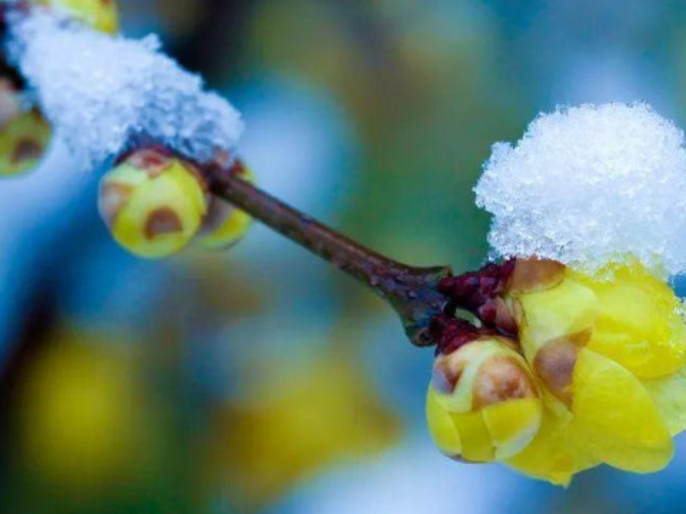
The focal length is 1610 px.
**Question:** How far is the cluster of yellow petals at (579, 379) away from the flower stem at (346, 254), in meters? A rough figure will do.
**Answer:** 0.02 m.

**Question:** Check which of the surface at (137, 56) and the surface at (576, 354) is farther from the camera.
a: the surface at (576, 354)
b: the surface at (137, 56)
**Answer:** b: the surface at (137, 56)

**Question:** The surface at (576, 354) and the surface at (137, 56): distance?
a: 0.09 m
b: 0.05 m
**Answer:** b: 0.05 m

